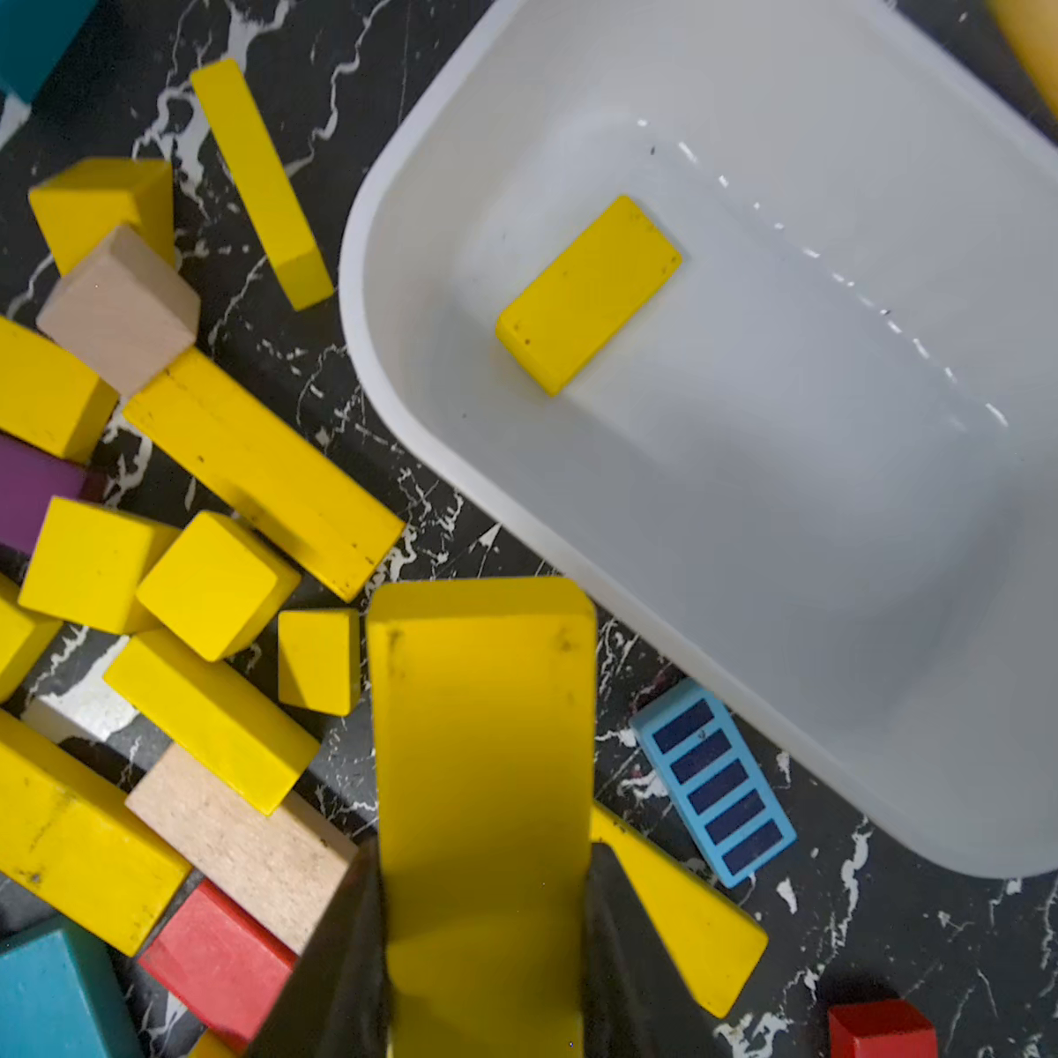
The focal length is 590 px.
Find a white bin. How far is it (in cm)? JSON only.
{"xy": [861, 457], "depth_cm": 21.5}
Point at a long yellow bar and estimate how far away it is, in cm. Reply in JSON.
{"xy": [482, 716], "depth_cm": 7.1}
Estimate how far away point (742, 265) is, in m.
0.214
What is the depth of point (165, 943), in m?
0.177
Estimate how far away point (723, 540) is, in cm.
20.9
